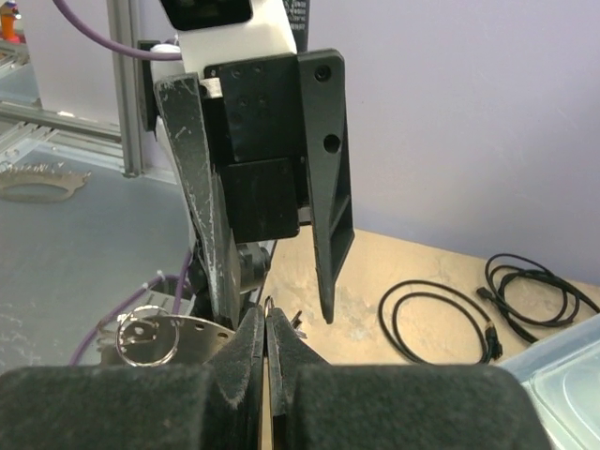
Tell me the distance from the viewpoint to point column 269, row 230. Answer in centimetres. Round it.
About 23cm.

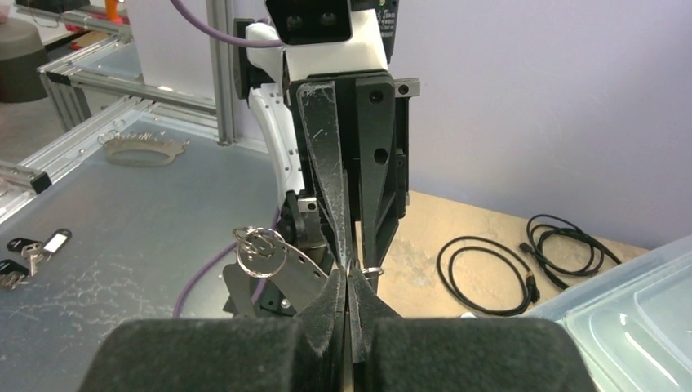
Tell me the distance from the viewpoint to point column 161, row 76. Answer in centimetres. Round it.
About 91cm.

